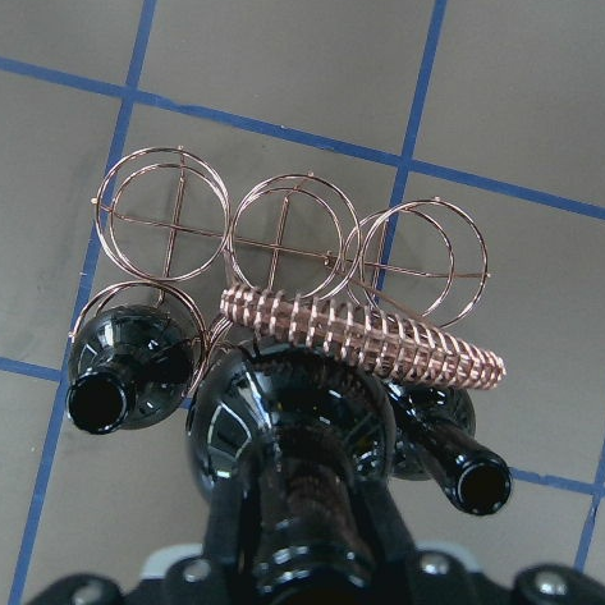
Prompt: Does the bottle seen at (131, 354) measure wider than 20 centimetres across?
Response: No

